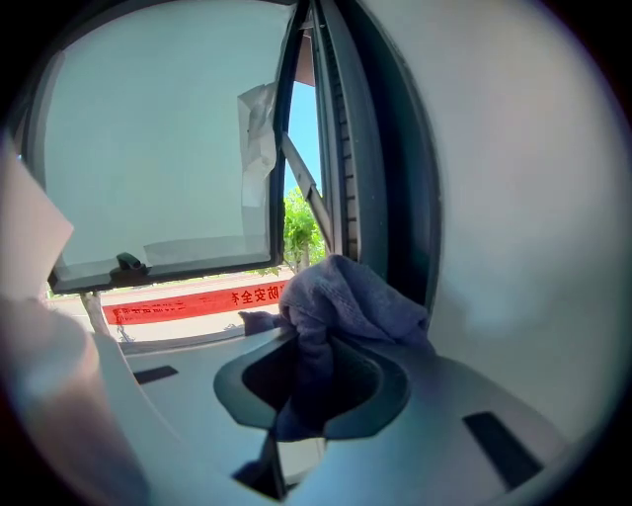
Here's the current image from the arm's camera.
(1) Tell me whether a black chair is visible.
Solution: No, there isn't one.
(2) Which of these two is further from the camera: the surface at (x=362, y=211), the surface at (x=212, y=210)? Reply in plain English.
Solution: The surface at (x=212, y=210) sits farther back.
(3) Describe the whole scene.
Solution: A wide-angle view shows a gripper holding a bunched, purplish-grey cloth near an open, dark-framed window. Outside are a green tree, blue sky and a red banner with writing on it. A plain pale wall fills the right side.
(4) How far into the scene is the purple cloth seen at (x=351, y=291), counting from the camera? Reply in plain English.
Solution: I'd say 0.096m.
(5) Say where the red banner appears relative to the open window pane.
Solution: Below it, outside
